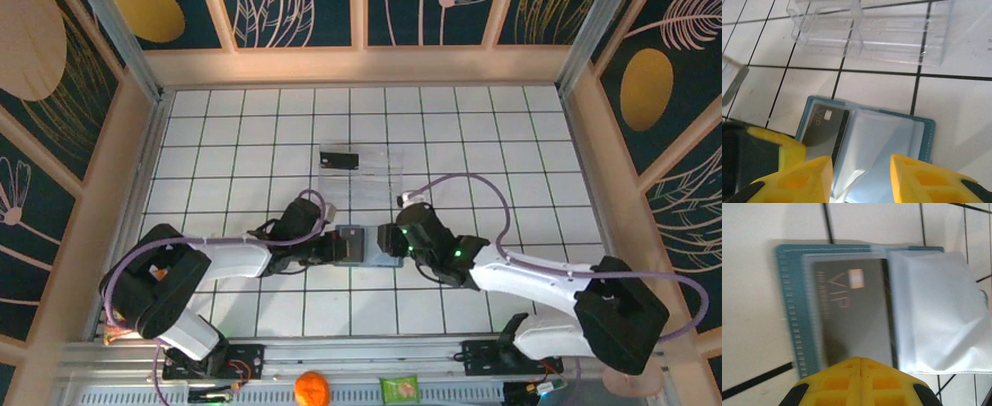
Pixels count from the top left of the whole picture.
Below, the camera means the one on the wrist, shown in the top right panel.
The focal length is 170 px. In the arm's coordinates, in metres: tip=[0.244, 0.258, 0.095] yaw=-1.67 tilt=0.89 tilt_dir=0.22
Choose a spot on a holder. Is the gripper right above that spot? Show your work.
Holder: pixel (927, 131)
Going straight down, the gripper lands at: (892, 165)
Offset right in the picture ≈ 0.037 m
Offset up in the picture ≈ 0.030 m
Picture right, in the arm's axes = (cos(yaw), sin(yaw)) = (cos(-1.67), sin(-1.67)) = (-0.099, -0.995)
Picture up, in the arm's axes = (-sin(yaw), cos(yaw)) = (0.995, -0.099)
Move = offset right × picture right + offset up × picture up = 0.037 × (-0.099, -0.995) + 0.030 × (0.995, -0.099) = (0.026, -0.040) m
Target = tip + move = (0.244, 0.258) + (0.026, -0.040) = (0.270, 0.218) m
Distance to move = √(0.026² + (-0.040)²) = 0.048 m
Lined up (within 0.02 m)? 0.048 ≥ 0.02, so no
